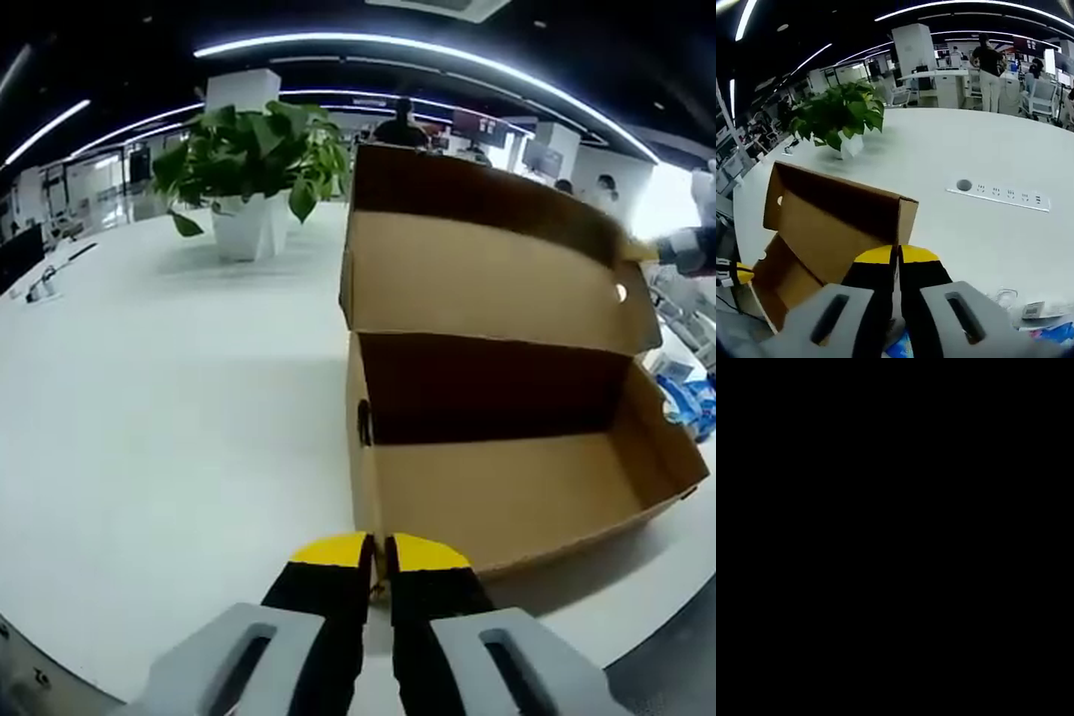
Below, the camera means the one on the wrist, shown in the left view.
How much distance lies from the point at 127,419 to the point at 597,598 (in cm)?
44.2

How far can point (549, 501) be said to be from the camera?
0.199m

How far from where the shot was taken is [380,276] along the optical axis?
0.777ft

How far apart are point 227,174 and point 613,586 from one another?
64.1cm

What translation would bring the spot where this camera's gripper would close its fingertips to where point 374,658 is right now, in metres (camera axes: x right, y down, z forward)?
(-0.002, 0.111, 0.002)

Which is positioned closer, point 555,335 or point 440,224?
point 555,335

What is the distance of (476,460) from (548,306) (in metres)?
0.150

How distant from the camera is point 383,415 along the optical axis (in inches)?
9.44

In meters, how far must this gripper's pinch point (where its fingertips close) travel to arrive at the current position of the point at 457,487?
0.119

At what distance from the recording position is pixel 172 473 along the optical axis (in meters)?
0.209

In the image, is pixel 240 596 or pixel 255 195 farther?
pixel 255 195

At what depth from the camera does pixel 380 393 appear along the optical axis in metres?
0.228

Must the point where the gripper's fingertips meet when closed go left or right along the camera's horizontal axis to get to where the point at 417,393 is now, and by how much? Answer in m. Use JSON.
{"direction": "right", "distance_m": 0.037}

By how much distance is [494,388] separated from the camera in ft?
0.759

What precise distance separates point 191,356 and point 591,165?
6355mm

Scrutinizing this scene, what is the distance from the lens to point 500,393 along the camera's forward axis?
0.767 feet

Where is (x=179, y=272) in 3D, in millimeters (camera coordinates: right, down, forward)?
(-330, -165, 501)

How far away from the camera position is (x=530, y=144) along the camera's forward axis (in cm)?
250.9

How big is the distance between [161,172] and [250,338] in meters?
0.297

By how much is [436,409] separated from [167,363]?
0.945 ft

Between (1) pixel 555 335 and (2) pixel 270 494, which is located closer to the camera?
(2) pixel 270 494

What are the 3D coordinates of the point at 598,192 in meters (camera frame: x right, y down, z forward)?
(2.442, -1.837, 2.237)

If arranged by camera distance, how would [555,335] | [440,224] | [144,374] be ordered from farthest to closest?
1. [144,374]
2. [440,224]
3. [555,335]

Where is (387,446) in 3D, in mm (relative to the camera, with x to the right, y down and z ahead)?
(22, 69, 238)

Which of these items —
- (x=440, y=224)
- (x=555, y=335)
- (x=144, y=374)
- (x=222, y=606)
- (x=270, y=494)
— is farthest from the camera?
(x=144, y=374)

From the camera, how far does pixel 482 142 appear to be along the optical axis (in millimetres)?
2448

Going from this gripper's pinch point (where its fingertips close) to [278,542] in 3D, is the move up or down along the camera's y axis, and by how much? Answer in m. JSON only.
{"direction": "down", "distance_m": 0.058}
